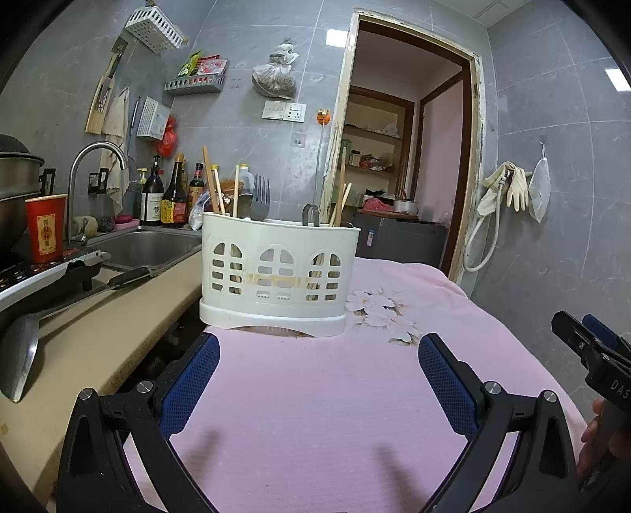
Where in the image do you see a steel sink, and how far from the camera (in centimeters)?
(146, 249), 66.8 centimeters

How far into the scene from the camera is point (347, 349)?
0.262m

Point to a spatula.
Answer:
(23,355)

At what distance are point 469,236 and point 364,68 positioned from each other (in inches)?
77.06

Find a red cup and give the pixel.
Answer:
(45, 228)

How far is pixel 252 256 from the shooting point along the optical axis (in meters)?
0.246

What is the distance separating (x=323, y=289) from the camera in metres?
0.271

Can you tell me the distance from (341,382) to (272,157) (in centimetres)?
89.9

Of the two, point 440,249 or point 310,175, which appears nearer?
point 310,175

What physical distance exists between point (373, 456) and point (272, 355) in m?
0.141

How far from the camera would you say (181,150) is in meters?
0.851

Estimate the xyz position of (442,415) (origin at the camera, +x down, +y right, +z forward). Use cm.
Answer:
(13.1, 11.1, 16.2)

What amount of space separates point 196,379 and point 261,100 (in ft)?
3.456

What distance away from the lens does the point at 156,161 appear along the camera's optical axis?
68.8 cm

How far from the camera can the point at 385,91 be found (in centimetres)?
184.7

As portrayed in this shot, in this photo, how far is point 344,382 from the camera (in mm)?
203

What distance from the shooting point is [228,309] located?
26.1 cm

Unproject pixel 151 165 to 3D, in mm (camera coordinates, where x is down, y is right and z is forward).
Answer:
(-417, -685, 770)

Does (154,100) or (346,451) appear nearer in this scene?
(346,451)

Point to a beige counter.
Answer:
(98,347)

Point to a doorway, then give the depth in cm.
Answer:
(406, 158), 203.9 cm

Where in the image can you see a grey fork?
[260, 197]

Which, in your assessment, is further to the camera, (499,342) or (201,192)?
(201,192)
